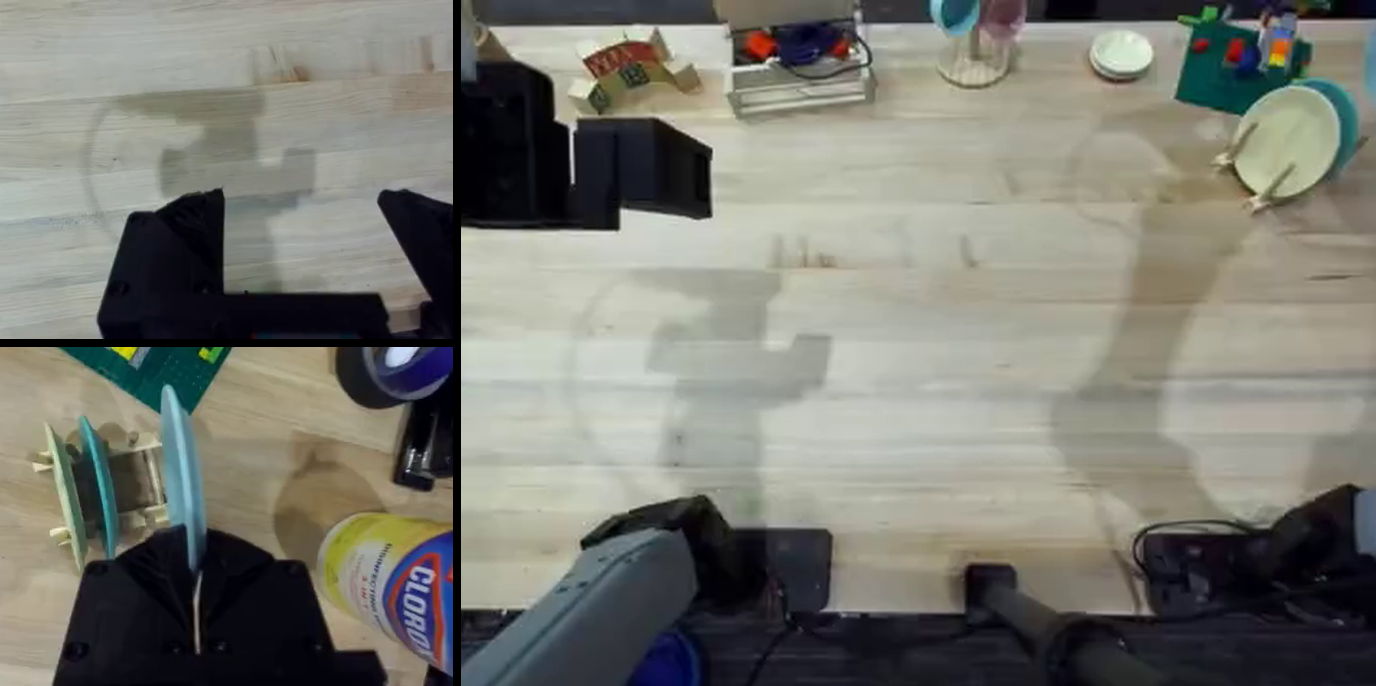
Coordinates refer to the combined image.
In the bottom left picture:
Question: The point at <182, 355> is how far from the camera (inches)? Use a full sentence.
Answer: Looking through the camera, the point at <182, 355> is about 14.5 in away.

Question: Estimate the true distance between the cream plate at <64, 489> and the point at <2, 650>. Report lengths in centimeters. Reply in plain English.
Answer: Straight-line distance, the cream plate at <64, 489> to the point at <2, 650>: 20.6 cm.

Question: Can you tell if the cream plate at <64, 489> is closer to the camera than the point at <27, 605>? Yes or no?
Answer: Yes.

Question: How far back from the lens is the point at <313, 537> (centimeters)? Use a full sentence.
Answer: Measured from the camera, the point at <313, 537> is 41.7 cm away.

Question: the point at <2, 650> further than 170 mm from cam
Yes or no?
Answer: Yes.

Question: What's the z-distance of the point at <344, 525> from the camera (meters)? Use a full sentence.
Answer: Along the camera's viewing axis, the point at <344, 525> is 0.404 m out.

